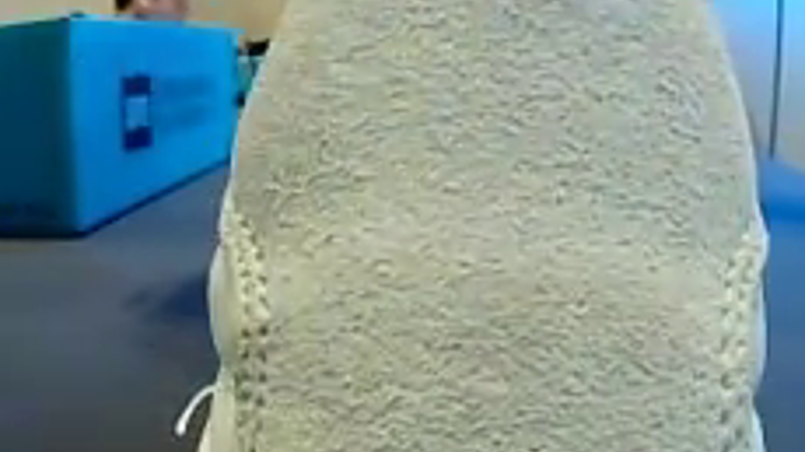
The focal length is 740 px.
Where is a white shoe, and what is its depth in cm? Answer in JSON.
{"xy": [484, 282], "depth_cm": 8.5}
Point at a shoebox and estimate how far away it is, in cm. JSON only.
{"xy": [36, 127], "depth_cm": 40.6}
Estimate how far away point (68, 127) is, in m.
0.410
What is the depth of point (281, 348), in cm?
8.5
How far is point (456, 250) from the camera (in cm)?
8.5
